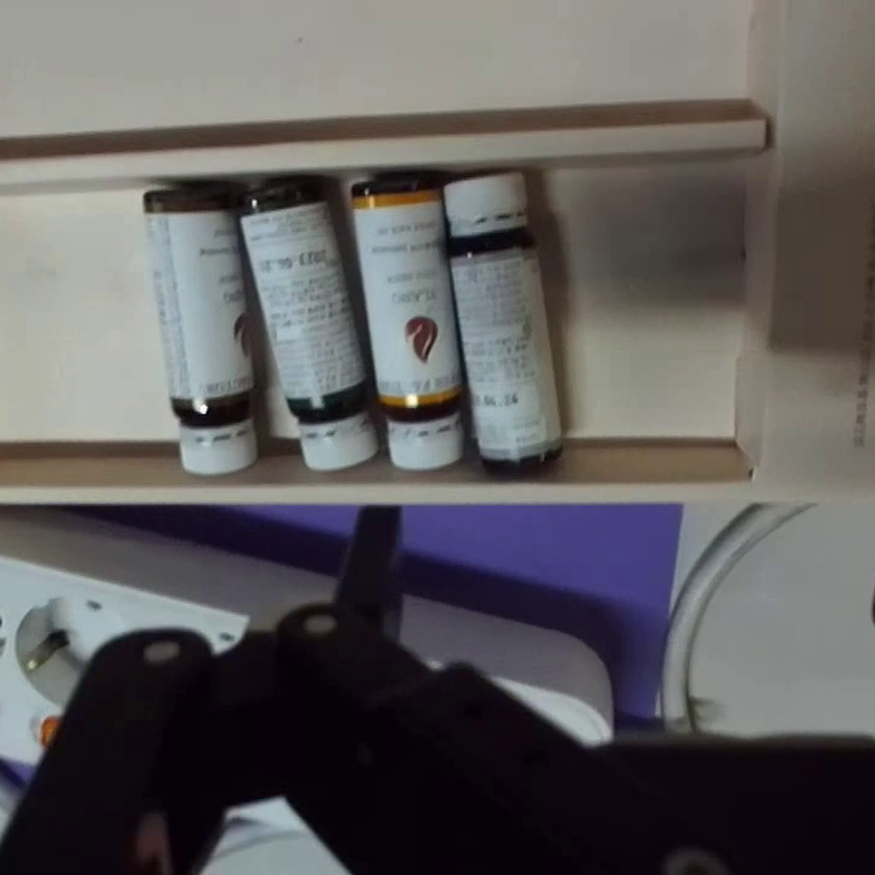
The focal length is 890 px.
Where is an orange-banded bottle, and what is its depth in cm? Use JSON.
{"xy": [401, 226], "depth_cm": 23.1}
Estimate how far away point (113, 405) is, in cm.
27.5
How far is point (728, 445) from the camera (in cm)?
26.1
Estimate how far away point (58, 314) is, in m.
0.27
